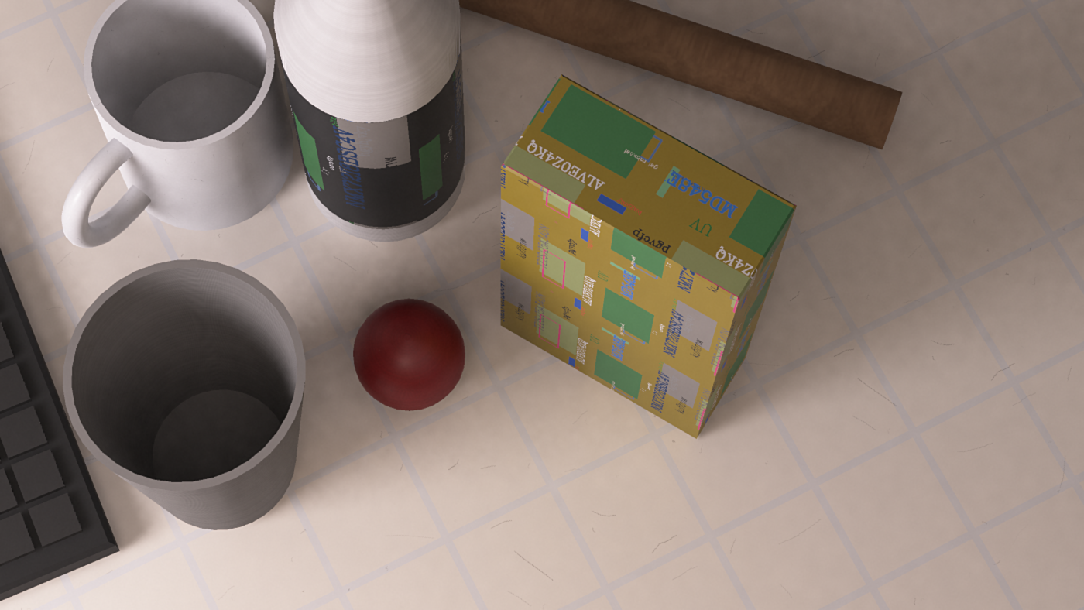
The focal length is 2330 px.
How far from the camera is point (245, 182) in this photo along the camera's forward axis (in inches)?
36.17

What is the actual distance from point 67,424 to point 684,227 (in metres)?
0.281

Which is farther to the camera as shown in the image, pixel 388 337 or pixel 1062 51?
pixel 1062 51

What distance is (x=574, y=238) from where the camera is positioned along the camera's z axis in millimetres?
800

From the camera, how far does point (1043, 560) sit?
913 millimetres

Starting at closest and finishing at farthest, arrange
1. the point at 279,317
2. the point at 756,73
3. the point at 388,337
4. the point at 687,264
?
the point at 687,264
the point at 279,317
the point at 388,337
the point at 756,73

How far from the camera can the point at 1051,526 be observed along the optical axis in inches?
36.12

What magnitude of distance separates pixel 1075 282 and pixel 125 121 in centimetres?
39.3

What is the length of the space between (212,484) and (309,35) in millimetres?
158

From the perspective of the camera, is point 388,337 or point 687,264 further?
point 388,337

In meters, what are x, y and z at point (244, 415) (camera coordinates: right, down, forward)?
(-0.118, 0.044, 0.922)

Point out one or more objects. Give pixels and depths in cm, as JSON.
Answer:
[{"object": "cup", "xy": [190, 389], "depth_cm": 91.8}, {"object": "mug", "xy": [179, 98], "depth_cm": 96.5}]

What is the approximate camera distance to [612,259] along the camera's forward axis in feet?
2.612

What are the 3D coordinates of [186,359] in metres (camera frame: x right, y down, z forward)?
(-0.136, 0.021, 0.894)

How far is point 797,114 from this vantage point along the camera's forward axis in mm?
954

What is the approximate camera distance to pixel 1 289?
3.039 ft

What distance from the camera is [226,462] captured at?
3.004ft

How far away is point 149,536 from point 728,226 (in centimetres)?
28.1
